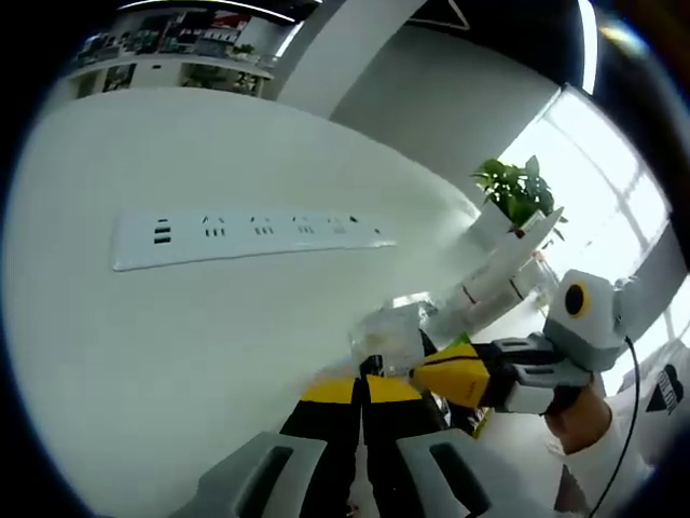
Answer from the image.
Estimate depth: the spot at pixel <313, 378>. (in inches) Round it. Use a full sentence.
The distance between the lens and the spot at pixel <313, 378> is 6 inches.
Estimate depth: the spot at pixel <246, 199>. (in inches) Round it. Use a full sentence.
The distance between the lens and the spot at pixel <246, 199> is 10 inches.
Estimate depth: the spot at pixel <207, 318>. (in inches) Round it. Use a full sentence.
The distance between the lens and the spot at pixel <207, 318> is 6 inches.
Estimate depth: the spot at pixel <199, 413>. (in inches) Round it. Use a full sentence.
The distance between the lens and the spot at pixel <199, 413> is 4 inches.
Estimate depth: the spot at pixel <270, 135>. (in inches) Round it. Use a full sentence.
The distance between the lens and the spot at pixel <270, 135> is 16 inches.
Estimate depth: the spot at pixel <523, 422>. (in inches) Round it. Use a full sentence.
The distance between the lens and the spot at pixel <523, 422> is 11 inches.
